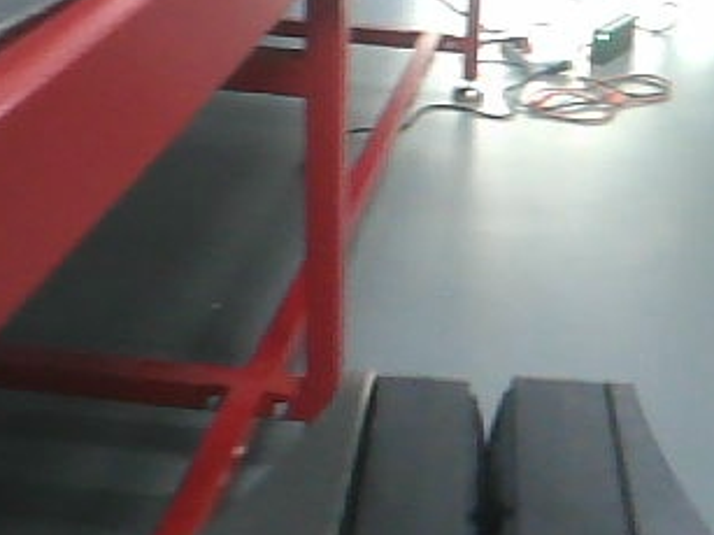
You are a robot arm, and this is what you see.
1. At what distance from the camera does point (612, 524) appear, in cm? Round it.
About 9 centimetres from the camera.
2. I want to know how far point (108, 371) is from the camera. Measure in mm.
I'd say 1548 millimetres.
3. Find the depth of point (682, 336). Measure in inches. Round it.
69 inches or so.
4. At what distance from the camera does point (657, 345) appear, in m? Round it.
Somewhere near 1.74 metres.
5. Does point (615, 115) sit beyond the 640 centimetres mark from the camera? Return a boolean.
False
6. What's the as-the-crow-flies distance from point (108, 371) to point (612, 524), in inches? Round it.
Close to 59 inches.
